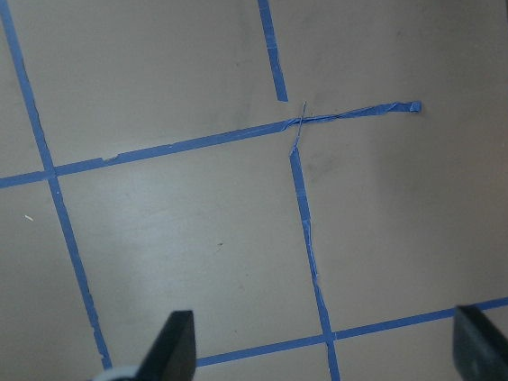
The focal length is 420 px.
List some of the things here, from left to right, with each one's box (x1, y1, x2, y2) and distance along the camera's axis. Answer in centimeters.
- blue tape: [0, 171, 50, 189]; 42.1 cm
- blue tape: [56, 102, 422, 176]; 42.0 cm
- blue tape: [197, 335, 324, 367]; 45.9 cm

